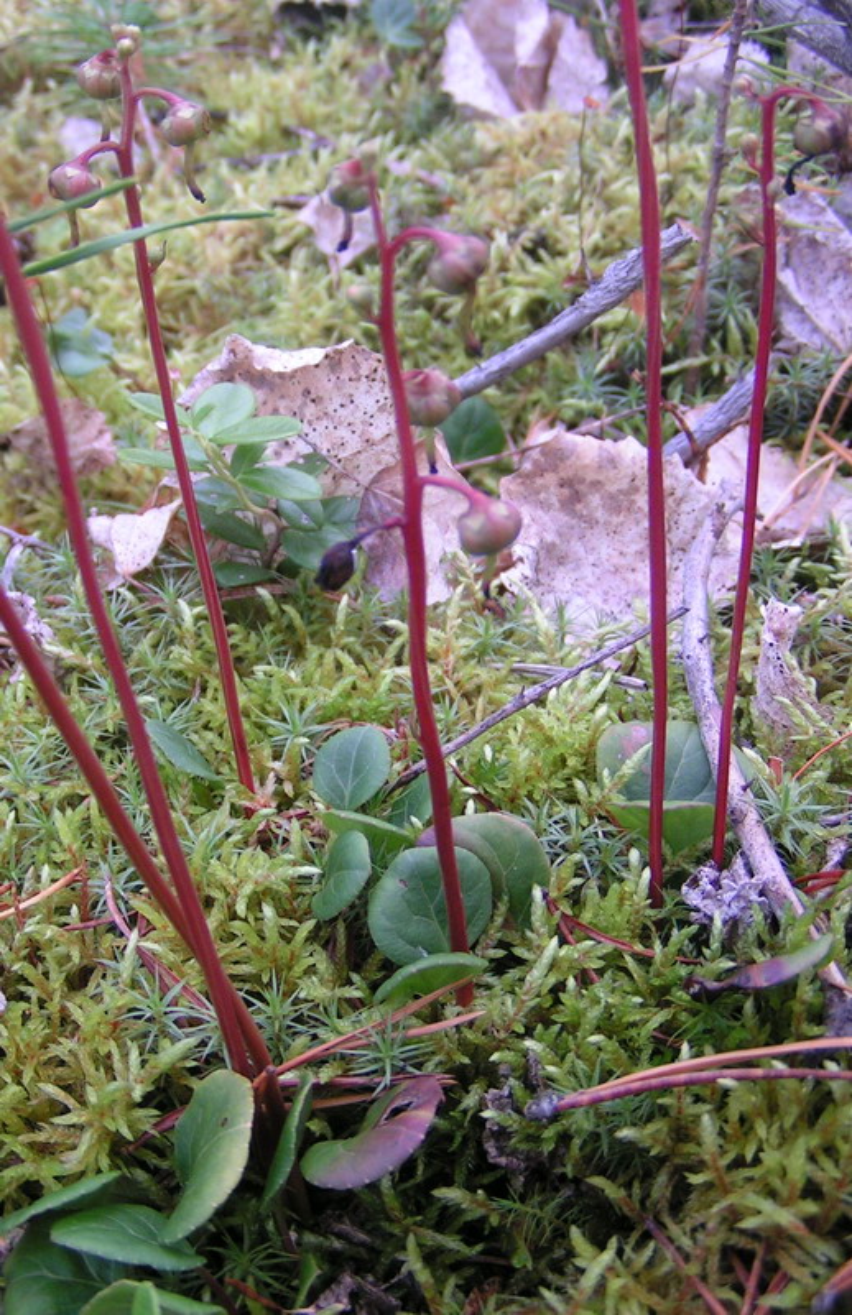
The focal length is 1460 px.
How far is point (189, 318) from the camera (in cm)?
43.4
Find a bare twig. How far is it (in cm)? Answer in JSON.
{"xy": [530, 696], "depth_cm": 28.4}
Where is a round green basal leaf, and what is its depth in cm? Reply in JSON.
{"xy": [211, 1149], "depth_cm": 22.7}
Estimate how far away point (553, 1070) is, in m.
0.244
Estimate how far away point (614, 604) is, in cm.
34.6
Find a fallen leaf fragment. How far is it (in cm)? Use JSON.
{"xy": [132, 538], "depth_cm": 34.3}
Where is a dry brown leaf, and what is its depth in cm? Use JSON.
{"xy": [599, 526], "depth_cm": 35.5}
